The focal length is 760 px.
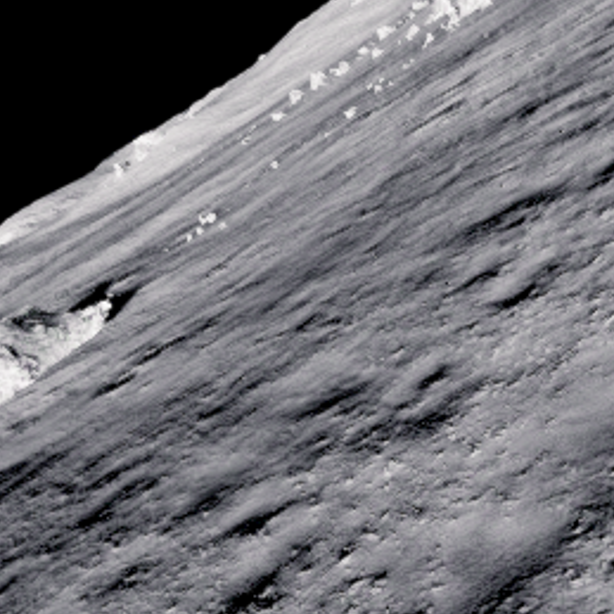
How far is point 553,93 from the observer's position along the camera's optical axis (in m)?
15.0

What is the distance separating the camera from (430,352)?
8.63 meters

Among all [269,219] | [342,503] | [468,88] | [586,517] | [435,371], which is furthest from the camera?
[269,219]

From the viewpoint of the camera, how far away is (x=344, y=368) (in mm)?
9575

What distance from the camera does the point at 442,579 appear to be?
18.0 feet

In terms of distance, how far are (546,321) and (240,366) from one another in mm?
5445

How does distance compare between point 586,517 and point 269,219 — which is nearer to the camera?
point 586,517

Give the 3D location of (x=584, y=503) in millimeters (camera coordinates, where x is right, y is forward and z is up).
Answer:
(1706, 5402, -1184)

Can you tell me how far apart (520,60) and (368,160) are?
4754 mm

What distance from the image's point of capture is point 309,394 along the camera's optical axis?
9520mm

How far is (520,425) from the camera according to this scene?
21.5 feet

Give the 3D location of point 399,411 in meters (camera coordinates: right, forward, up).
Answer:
(0.84, 7.89, -0.95)

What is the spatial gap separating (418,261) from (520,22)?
777 inches

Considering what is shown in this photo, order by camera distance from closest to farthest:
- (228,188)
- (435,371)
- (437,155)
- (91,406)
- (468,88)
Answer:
(435,371) → (91,406) → (437,155) → (468,88) → (228,188)

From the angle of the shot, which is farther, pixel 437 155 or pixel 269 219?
pixel 269 219

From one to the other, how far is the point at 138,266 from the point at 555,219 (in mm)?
24773

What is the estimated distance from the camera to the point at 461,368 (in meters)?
7.92

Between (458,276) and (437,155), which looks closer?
(458,276)

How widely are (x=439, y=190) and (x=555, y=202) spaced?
3.86 m

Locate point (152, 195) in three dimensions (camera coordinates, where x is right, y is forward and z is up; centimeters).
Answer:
(-1380, 6548, 998)

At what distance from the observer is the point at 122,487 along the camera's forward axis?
33.9 ft

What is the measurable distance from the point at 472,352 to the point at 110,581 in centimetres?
433

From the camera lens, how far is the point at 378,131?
81.3 feet
